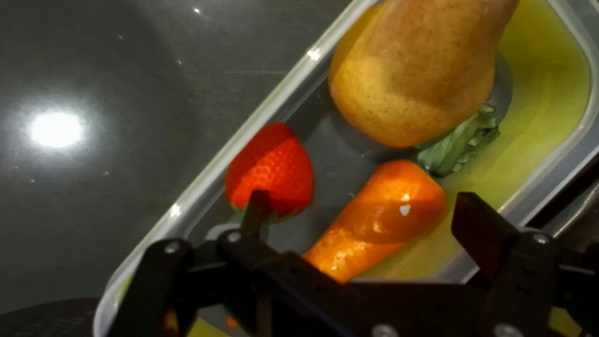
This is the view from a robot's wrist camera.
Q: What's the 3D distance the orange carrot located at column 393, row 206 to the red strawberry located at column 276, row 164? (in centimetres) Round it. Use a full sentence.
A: Measured in 3D, the distance from the orange carrot located at column 393, row 206 to the red strawberry located at column 276, row 164 is 6 cm.
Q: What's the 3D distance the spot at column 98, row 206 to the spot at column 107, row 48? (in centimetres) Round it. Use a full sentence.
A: Measured in 3D, the distance from the spot at column 98, row 206 to the spot at column 107, row 48 is 9 cm.
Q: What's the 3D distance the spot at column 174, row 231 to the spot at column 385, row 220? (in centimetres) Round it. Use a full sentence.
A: Measured in 3D, the distance from the spot at column 174, row 231 to the spot at column 385, row 220 is 12 cm.
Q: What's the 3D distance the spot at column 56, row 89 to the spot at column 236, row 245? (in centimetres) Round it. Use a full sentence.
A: Measured in 3D, the distance from the spot at column 56, row 89 to the spot at column 236, row 245 is 15 cm.
